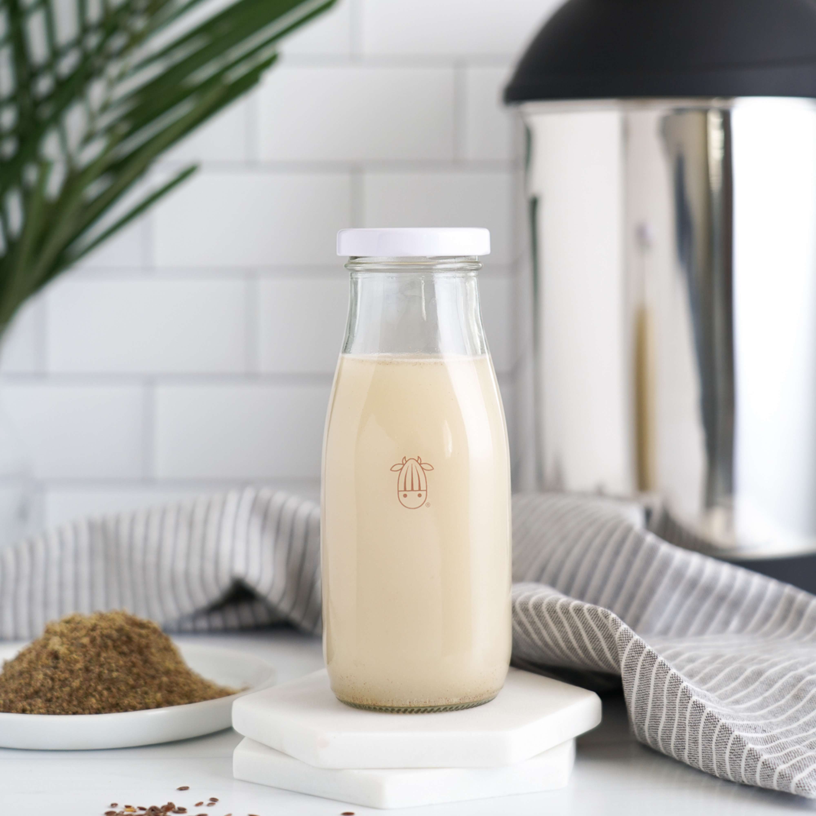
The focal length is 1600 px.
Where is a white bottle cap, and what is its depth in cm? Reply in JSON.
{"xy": [414, 242], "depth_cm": 48.8}
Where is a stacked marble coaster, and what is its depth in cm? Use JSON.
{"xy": [412, 743], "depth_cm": 48.9}
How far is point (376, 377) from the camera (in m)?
0.498
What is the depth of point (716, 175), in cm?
66.8
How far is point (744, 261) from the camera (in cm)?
67.2
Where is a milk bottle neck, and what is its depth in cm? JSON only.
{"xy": [415, 308], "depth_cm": 50.7}
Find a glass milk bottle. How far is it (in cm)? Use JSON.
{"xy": [416, 483], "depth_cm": 49.5}
